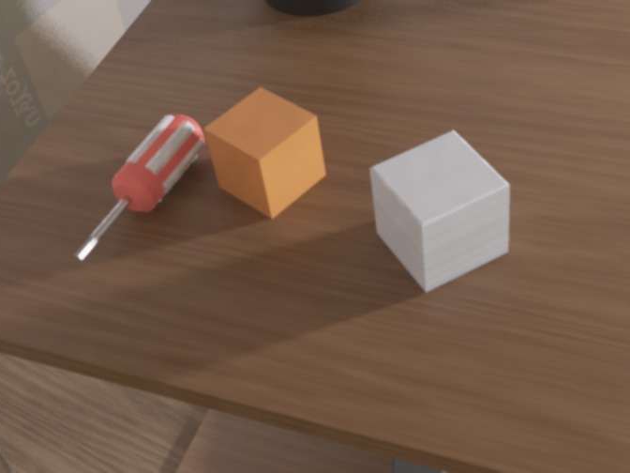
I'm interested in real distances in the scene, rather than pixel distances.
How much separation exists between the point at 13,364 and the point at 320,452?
24.0cm

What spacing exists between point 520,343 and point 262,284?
0.093m

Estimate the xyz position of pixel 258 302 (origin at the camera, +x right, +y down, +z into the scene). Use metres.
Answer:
(-0.020, 0.023, 0.347)

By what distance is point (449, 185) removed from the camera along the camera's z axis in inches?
12.89

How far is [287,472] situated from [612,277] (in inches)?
12.86

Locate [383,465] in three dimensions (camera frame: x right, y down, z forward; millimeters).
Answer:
(42, 140, 605)

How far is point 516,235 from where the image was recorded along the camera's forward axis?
0.354 metres

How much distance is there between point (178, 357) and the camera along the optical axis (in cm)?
33.5

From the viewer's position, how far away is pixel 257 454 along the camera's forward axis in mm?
622

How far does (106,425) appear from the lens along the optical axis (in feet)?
2.171

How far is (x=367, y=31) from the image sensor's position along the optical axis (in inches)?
17.75

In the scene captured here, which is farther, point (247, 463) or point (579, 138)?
point (247, 463)

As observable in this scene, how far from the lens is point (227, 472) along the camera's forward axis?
0.616 meters

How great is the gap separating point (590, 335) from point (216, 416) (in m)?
0.370

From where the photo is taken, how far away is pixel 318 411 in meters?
0.313
